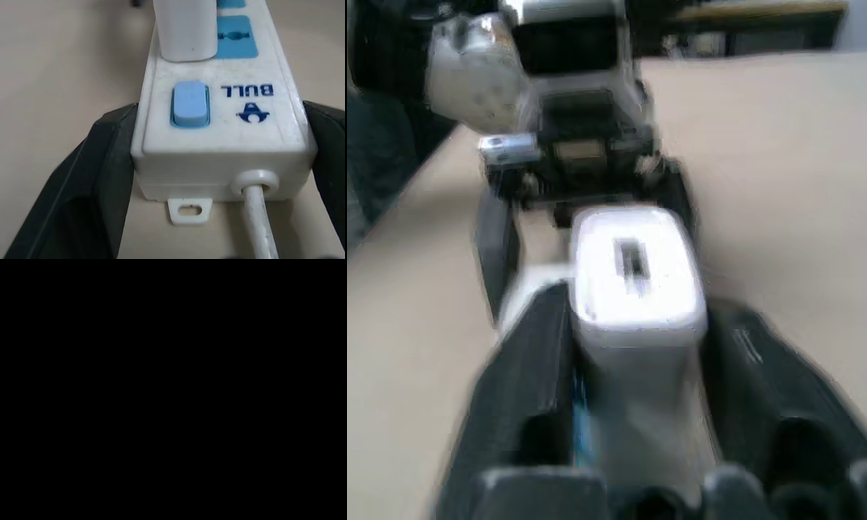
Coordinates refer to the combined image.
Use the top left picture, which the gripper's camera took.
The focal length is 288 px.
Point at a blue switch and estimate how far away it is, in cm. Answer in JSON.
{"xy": [189, 104], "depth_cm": 9.1}
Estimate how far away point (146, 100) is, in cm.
9.9
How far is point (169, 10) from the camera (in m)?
0.10
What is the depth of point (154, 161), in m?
0.09
